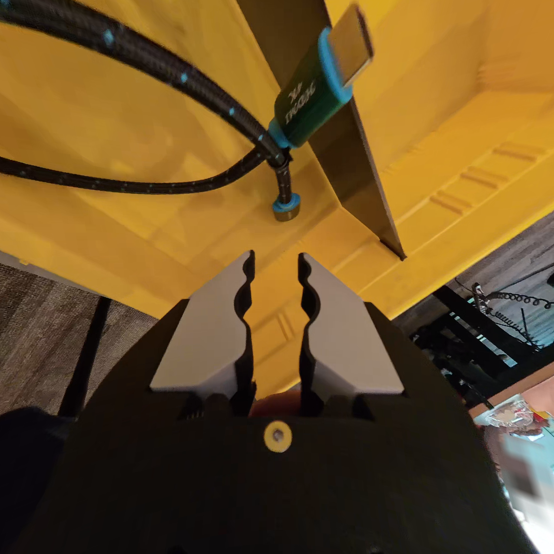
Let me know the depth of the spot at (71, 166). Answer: 12.9 centimeters
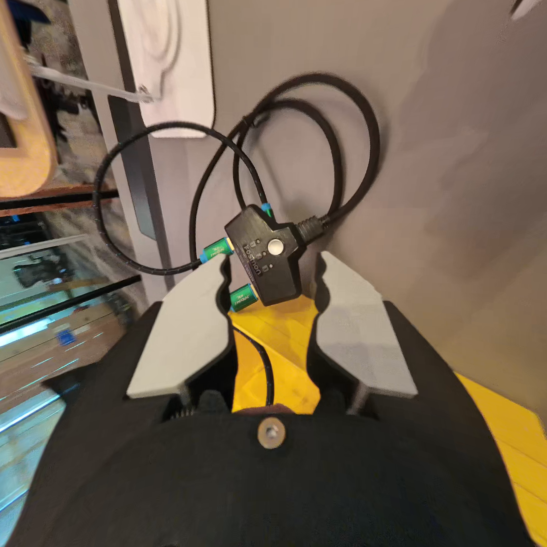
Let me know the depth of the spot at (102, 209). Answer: 263.2 centimeters
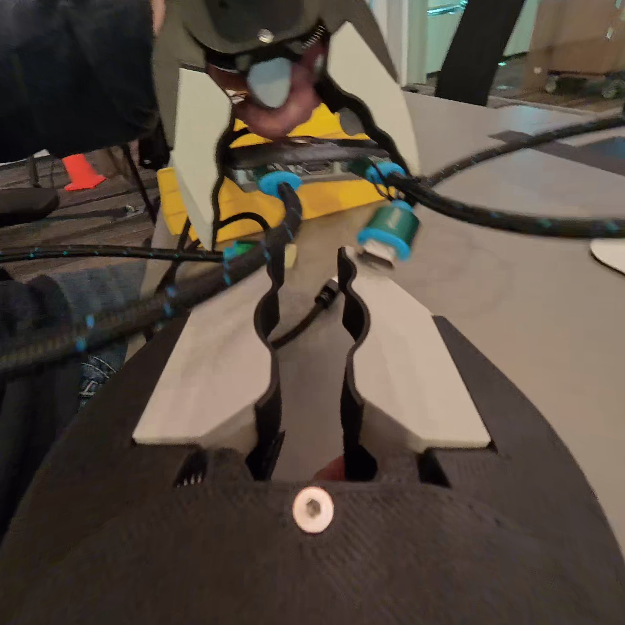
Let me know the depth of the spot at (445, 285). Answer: 29.1 centimeters
